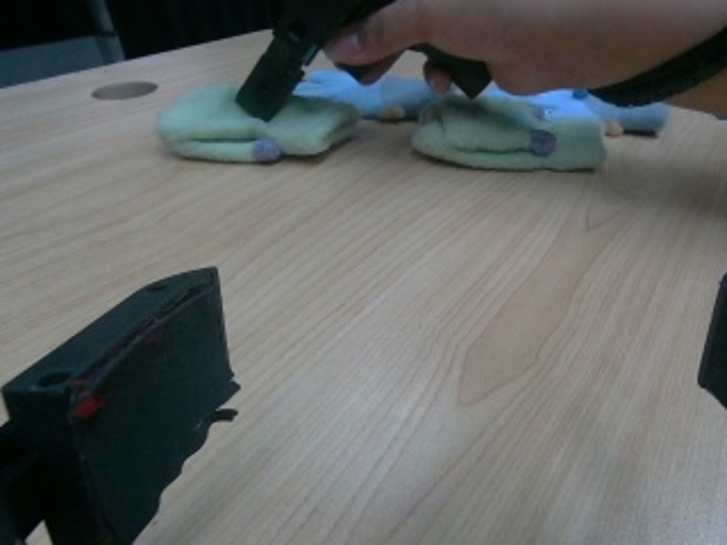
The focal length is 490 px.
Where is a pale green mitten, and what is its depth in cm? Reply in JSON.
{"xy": [207, 130], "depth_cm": 28.8}
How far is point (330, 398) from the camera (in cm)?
15.7
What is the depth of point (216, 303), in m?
0.09
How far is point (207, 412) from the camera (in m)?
0.08
